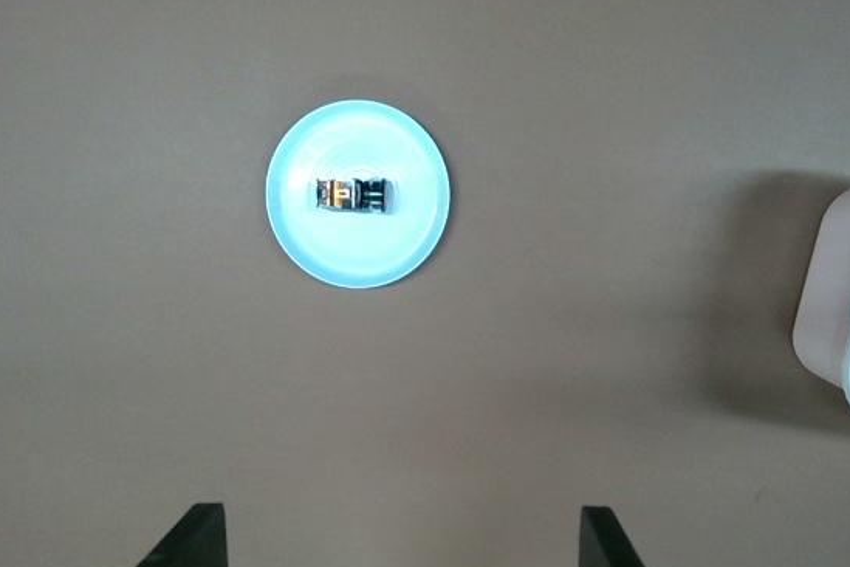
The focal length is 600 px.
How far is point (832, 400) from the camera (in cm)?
62.7
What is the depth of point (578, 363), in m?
0.633
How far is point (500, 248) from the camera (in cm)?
62.0
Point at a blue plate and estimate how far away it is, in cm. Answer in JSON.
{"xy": [349, 138], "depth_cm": 60.2}
